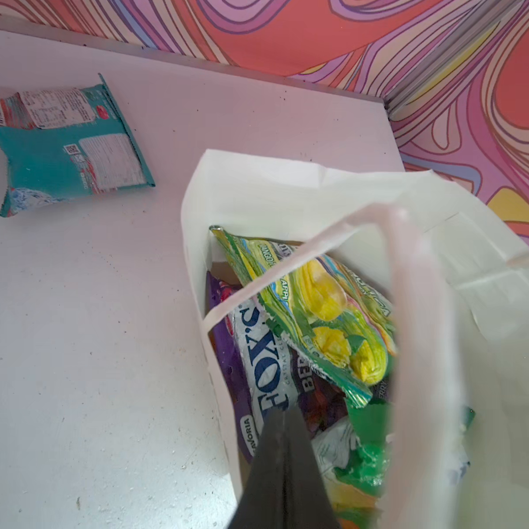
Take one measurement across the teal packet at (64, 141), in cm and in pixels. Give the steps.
True span ≈ 12.2 cm
Edge pixels: (54, 89), (76, 197)
Apparent span = √((76 − 54)² + (197 − 89)²) = 110 px
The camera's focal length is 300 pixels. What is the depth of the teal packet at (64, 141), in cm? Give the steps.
Distance from the camera = focal length × true span / apparent span = 300 × 12.2 / 110 = 33.3 cm
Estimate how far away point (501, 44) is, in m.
0.549
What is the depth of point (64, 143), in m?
0.313
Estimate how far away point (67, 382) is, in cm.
29.2
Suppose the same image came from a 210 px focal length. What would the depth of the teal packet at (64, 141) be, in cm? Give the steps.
Distance from the camera = focal length × true span / apparent span = 210 × 12.2 / 110 = 23.3 cm
